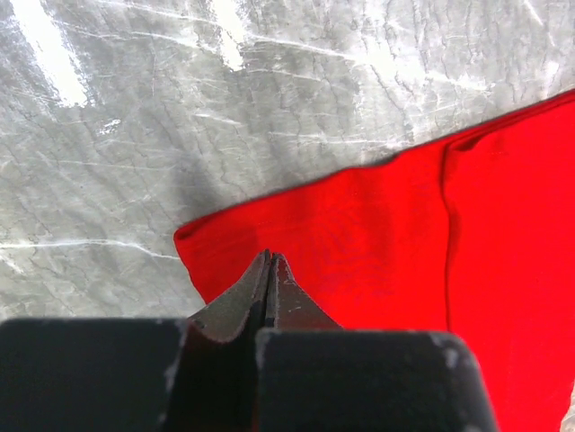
**How far apart are the red cloth at (377,234) and the spot at pixel (48,51) in real space, point to point, in inches? No need to be exact.**
Roughly 7 inches in a straight line.

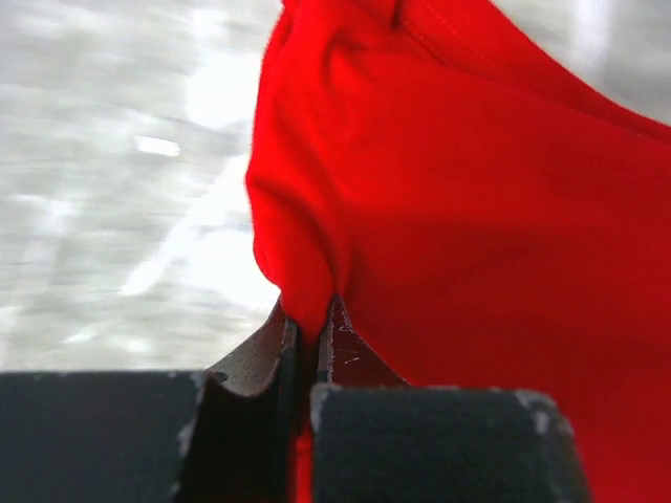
**How far apart are the red cloth at (461,231) and the spot at pixel (346,24) in real space, point to point, in inches? No need to be exact.**
Roughly 3 inches in a straight line.

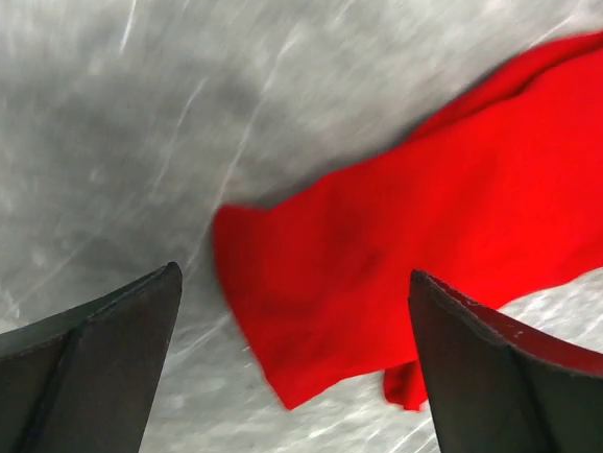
**How far apart are the spot at pixel (2,174) and the red t-shirt at (447,215) in real space, point to point, in inches? No need to be exact.**
Roughly 7 inches in a straight line.

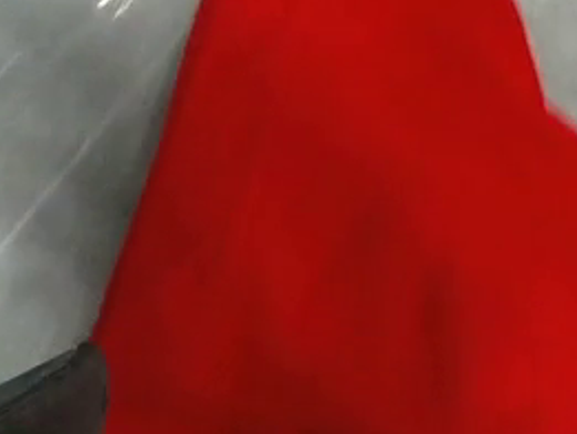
**How far apart are the spot at pixel (567,54) and the red cloth at (368,397) in real space, point to point, in inches? No need to be exact.**
Roughly 4 inches in a straight line.

